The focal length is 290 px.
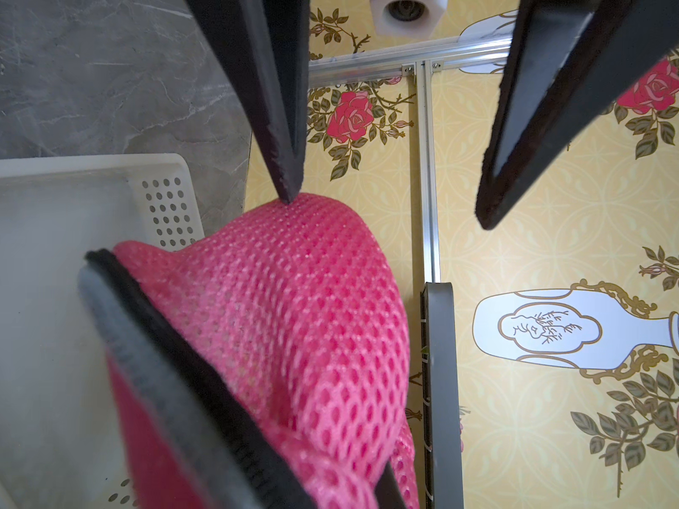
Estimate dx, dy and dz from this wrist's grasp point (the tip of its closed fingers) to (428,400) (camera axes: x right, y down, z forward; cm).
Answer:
(11.8, 13.3, 28.9)

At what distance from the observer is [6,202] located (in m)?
0.26

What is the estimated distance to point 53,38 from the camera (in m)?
0.30

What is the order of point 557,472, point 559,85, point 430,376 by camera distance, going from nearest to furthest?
point 559,85
point 430,376
point 557,472

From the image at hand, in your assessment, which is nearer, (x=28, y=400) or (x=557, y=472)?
(x=28, y=400)

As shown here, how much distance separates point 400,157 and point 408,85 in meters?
0.17

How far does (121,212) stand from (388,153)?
1.627ft

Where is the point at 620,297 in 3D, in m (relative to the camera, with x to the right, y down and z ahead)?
(0.492, 0.070, 0.487)

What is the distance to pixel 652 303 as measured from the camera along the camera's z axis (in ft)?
1.56

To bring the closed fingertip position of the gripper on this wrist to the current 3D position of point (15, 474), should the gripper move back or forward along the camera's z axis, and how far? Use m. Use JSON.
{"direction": "forward", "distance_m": 0.168}

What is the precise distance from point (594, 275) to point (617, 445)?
258 millimetres

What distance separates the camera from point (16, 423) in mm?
265

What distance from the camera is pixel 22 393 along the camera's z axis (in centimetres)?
27.0

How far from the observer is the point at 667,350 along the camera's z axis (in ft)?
1.50

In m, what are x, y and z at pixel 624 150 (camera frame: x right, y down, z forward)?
(0.544, -0.185, 0.533)

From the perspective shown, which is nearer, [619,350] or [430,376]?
[430,376]

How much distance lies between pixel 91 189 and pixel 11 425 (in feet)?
0.73

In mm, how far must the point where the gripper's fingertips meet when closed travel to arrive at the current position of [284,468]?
42

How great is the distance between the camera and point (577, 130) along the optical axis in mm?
63

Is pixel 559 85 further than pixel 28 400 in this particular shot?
No

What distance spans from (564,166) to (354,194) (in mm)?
414

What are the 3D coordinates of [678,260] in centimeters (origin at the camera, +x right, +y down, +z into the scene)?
(58.9, 1.0, 48.0)

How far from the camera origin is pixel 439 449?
1.152ft

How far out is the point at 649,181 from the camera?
0.51 metres

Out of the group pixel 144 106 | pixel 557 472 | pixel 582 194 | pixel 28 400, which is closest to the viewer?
pixel 28 400

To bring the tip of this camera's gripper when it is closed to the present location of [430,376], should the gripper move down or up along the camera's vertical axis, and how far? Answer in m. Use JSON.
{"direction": "down", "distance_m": 0.099}
